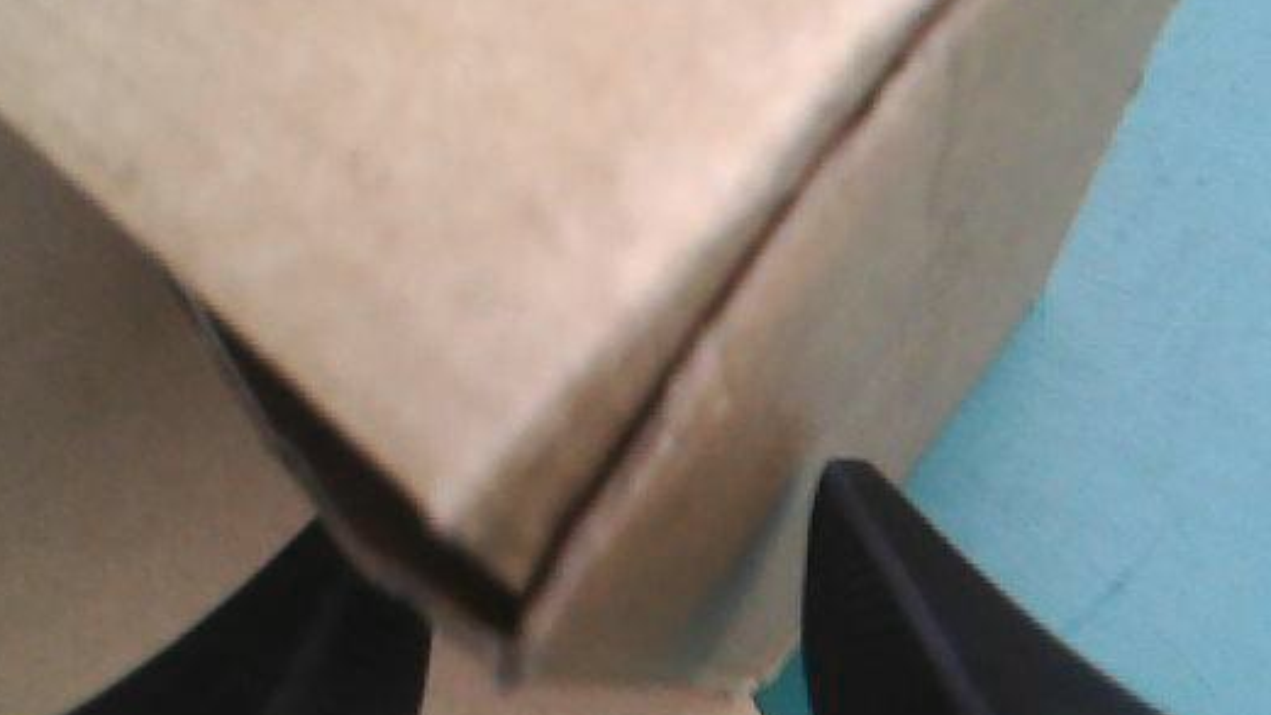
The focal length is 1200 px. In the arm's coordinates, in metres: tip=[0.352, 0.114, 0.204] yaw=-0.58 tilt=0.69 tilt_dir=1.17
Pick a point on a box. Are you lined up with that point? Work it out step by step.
Box: pixel (613, 89)
Spot straight below the gripper: (621, 543)
Gap right in the picture ≈ 0.007 m
Gap up in the picture ≈ 0.021 m
Picture right, in the arm's axes = (cos(yaw), sin(yaw)) = (cos(-0.58), sin(-0.58)) = (0.836, -0.548)
Picture up, in the arm's axes = (-sin(yaw), cos(yaw)) = (0.548, 0.836)
Move = gap right · picture right + gap up · picture up = 0.007 · (0.836, -0.548) + 0.021 · (0.548, 0.836) = (0.017, 0.014) m
Target = tip + move = (0.352, 0.114) + (0.017, 0.014) = (0.369, 0.128) m
Length of the move = √(0.017² + 0.014²) = 0.022 m
Lined up (within 0.02 m)? 0.022 ≥ 0.02, so no
